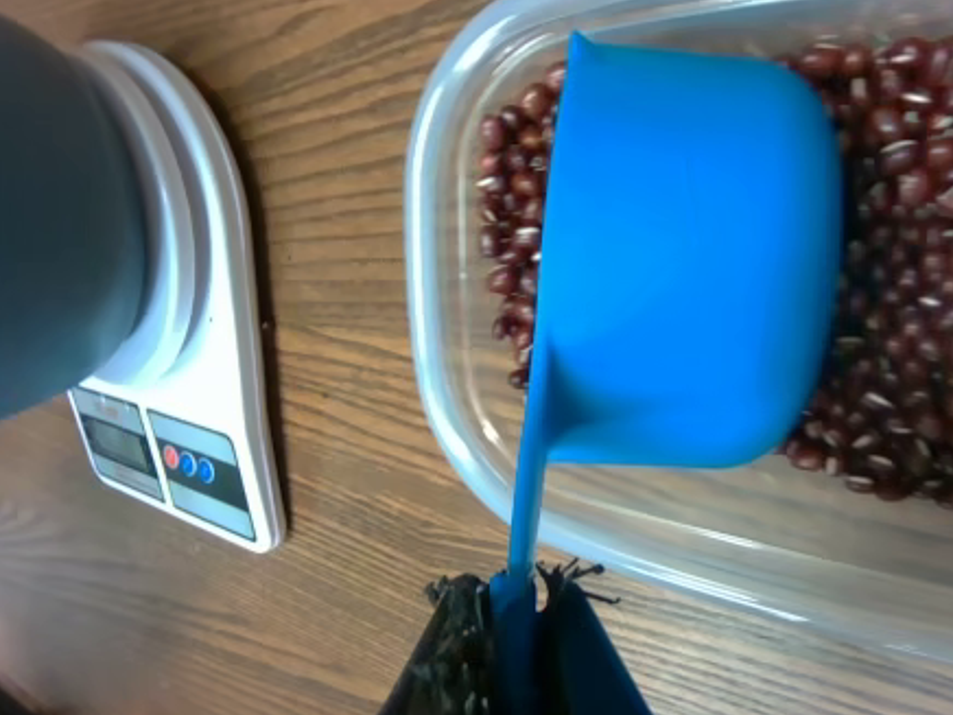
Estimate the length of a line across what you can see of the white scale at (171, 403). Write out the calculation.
Physical size ≈ 21.9 cm
Edge pixels: (128, 45), (183, 521)
Size in pixels = √((183 − 128)² + (521 − 45)²) = 479 px
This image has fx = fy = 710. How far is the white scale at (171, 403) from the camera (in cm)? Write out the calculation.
Distance from the camera = focal length × physical size / size in pixels = 710 × 21.9 / 479 = 32.5 cm
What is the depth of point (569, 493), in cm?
16.5
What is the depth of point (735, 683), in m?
0.220
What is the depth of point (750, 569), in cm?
13.4
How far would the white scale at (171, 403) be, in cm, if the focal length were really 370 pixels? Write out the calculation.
Distance from the camera = focal length × physical size / size in pixels = 370 × 21.9 / 479 = 16.9 cm
